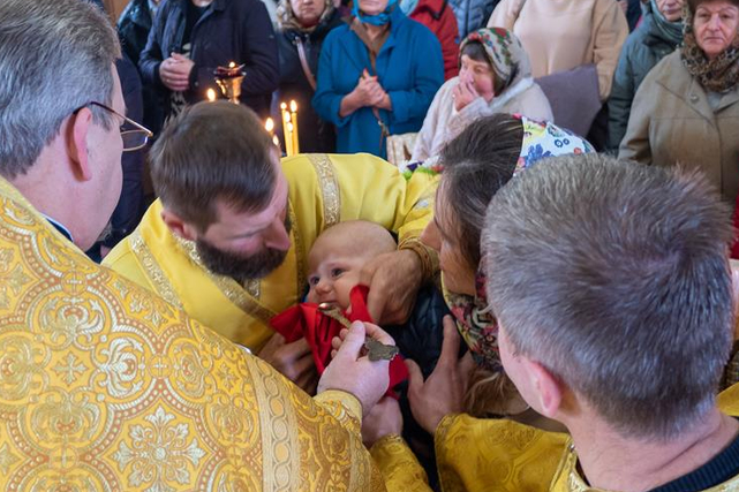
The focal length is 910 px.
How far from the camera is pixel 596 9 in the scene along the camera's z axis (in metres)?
4.68

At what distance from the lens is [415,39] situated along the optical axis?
4.57 meters

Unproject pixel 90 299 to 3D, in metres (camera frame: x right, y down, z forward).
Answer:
(-0.37, 0.07, 1.22)

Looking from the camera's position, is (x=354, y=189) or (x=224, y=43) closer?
(x=354, y=189)

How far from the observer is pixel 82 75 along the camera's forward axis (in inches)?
54.0

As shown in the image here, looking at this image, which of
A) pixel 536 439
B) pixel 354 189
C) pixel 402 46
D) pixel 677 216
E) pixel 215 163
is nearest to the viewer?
pixel 677 216

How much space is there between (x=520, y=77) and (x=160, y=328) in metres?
2.88

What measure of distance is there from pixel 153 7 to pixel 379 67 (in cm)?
166

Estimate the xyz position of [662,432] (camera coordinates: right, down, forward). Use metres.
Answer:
(0.35, 0.22, 1.08)

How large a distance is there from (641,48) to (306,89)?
2.05 m

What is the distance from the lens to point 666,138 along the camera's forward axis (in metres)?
3.32

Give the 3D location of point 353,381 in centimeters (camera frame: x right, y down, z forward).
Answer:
(-3, 24, 159)

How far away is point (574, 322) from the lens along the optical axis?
1.04 m

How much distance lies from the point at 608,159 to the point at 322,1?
4133mm

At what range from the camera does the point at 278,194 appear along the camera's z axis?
2100 millimetres

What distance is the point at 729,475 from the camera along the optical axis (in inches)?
43.3

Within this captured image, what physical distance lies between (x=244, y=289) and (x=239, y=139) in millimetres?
388

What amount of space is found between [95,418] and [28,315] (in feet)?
0.53

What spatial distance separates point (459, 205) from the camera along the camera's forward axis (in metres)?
1.75

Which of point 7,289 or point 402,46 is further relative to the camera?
point 402,46

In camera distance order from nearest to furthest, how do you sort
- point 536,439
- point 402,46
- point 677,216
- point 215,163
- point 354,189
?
point 677,216 < point 536,439 < point 215,163 < point 354,189 < point 402,46

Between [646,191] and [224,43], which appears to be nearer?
[646,191]

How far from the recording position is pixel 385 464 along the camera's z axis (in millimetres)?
1670
